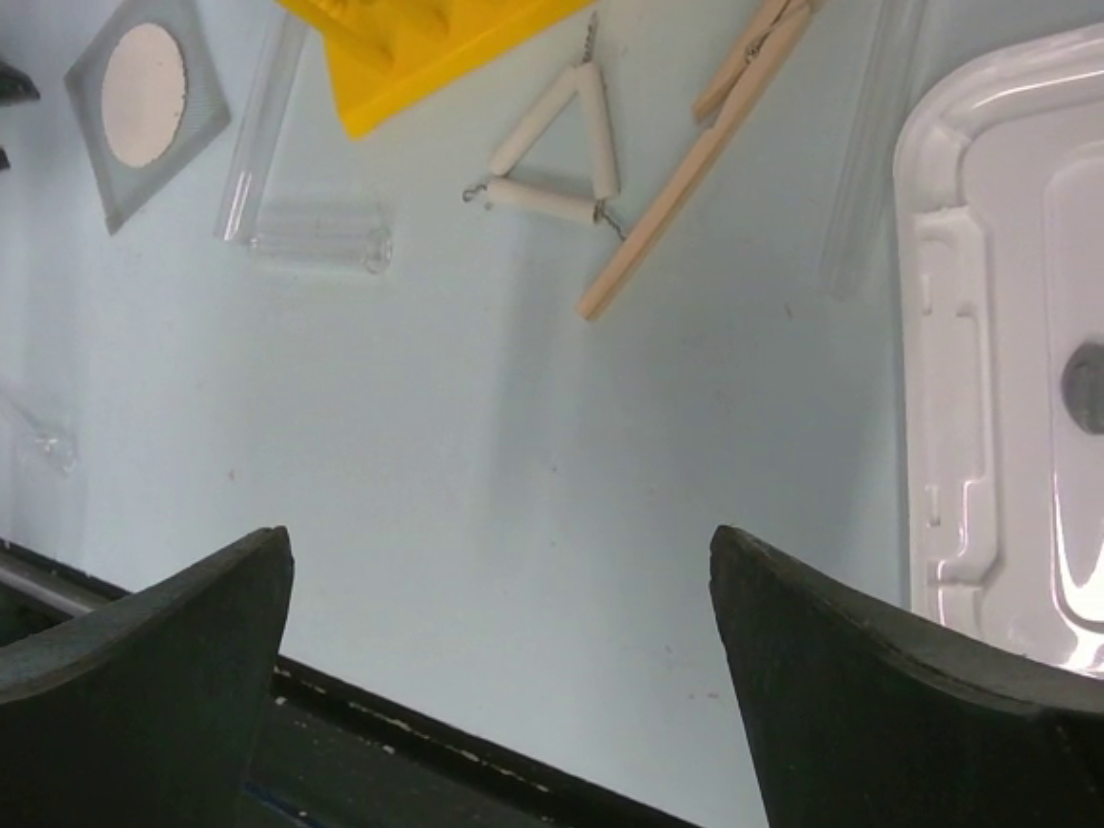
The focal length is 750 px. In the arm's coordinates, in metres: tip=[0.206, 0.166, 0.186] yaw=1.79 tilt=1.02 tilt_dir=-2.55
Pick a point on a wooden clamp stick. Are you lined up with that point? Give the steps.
Wooden clamp stick: at (747, 94)
Where the gripper would land, going straight down: (720, 515)
Error right in the image: about 0.017 m
Error up in the image: about 0.157 m
Image right, in the arm's axes = (cos(yaw), sin(yaw)) = (cos(1.79), sin(1.79)) = (-0.217, 0.976)
Image up, in the arm's axes = (-sin(yaw), cos(yaw)) = (-0.976, -0.217)
Move = error right * image right + error up * image up = 0.017 * (-0.217, 0.976) + 0.157 * (-0.976, -0.217) = (-0.157, -0.017) m
Goal = tip + move = (0.206, 0.166) + (-0.157, -0.017) = (0.049, 0.149) m
Length of the move = sqrt((-0.157)^2 + (-0.017)^2) = 0.158 m
Lined up (within 0.02 m)? 0.158 >= 0.02, so no
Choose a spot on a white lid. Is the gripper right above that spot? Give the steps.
White lid: at (1000, 157)
Where the gripper would land, going straight down: (720, 515)
Error right in the image: about 0.095 m
Error up in the image: about 0.119 m
Image right, in the arm's axes = (cos(yaw), sin(yaw)) = (cos(1.79), sin(1.79)) = (-0.217, 0.976)
Image up, in the arm's axes = (-sin(yaw), cos(yaw)) = (-0.976, -0.217)
Move = error right * image right + error up * image up = 0.095 * (-0.217, 0.976) + 0.119 * (-0.976, -0.217) = (-0.137, 0.067) m
Goal = tip + move = (0.206, 0.166) + (-0.137, 0.067) = (0.069, 0.233) m
Length of the move = sqrt((-0.137)^2 + 0.067^2) = 0.153 m
Lined up (within 0.02 m)? 0.153 >= 0.02, so no
